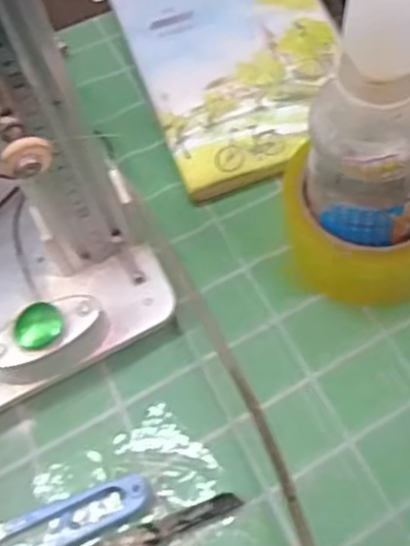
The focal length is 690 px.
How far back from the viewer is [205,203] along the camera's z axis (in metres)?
0.442

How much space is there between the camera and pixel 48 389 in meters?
0.398

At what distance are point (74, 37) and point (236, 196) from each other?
0.645ft

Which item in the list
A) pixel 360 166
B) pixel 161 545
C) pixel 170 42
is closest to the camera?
pixel 360 166

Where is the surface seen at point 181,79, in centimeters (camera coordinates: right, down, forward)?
(-1.7, -13.4, 47.4)

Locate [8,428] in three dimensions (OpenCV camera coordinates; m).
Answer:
(-0.101, 0.079, 0.394)

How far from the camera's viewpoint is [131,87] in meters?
0.501

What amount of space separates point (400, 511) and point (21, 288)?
230mm

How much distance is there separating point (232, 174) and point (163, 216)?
0.166ft

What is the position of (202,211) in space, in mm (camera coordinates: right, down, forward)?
(-2, -39, 440)

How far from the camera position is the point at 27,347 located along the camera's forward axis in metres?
0.366

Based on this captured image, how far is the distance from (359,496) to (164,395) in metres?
0.113

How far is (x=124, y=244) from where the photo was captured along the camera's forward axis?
0.409 metres

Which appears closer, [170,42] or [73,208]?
[73,208]

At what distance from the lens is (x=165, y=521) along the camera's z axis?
0.360 m

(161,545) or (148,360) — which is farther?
(148,360)

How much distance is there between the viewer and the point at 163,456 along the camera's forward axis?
0.377m

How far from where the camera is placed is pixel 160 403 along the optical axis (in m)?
0.391

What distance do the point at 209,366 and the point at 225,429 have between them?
1.38 inches

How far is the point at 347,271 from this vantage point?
37.9 centimetres

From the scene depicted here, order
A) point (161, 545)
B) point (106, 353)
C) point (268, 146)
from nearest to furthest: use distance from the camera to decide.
point (161, 545), point (106, 353), point (268, 146)

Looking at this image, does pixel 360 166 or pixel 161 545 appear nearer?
pixel 360 166

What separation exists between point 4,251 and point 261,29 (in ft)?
0.769
